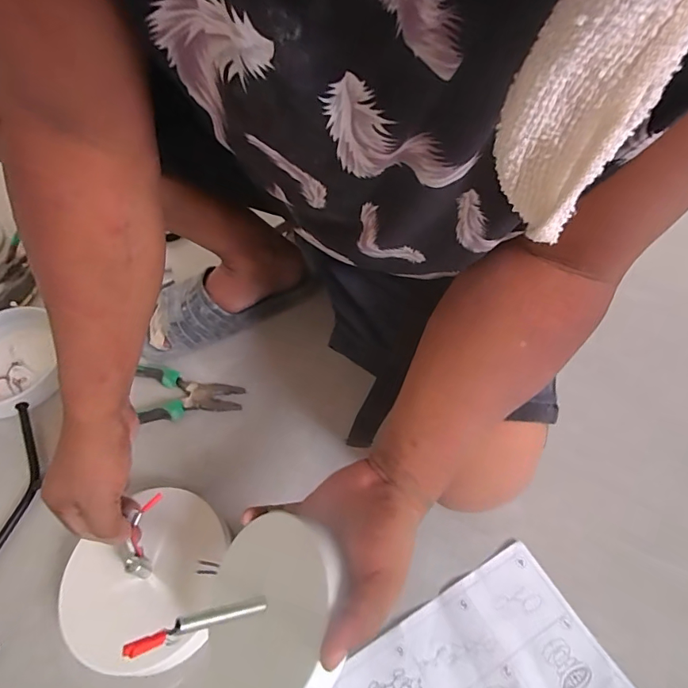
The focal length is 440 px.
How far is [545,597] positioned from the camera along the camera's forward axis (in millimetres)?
379

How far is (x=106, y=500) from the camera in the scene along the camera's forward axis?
340 millimetres

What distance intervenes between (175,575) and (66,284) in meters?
0.26

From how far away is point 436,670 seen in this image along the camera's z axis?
35.4cm

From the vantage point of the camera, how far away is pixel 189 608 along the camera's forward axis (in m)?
0.37

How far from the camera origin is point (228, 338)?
579 millimetres

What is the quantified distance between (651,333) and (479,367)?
0.41 meters

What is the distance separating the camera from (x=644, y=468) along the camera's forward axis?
1.590ft

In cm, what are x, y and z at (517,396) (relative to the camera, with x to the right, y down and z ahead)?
(12.0, 3.6, 30.7)

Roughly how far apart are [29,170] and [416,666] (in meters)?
0.45

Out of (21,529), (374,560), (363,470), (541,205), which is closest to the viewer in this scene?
(541,205)

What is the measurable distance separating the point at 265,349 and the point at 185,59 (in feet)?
1.24

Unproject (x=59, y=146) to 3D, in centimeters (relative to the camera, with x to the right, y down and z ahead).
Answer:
(-17.4, -12.1, 26.9)

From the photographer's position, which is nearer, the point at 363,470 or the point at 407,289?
the point at 363,470

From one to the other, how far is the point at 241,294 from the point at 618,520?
1.574ft

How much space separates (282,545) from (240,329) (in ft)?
1.08

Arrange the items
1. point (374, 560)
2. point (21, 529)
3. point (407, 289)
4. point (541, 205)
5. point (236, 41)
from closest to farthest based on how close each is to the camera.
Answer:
point (541, 205) → point (236, 41) → point (374, 560) → point (407, 289) → point (21, 529)

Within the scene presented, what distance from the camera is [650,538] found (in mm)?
433

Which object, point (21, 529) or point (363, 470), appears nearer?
point (363, 470)

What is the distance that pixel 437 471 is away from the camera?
0.31 metres

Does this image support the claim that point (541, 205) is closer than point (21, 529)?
Yes

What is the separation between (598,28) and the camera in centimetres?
11.8

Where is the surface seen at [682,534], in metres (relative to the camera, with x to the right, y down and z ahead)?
(0.327, 0.184, 0.431)
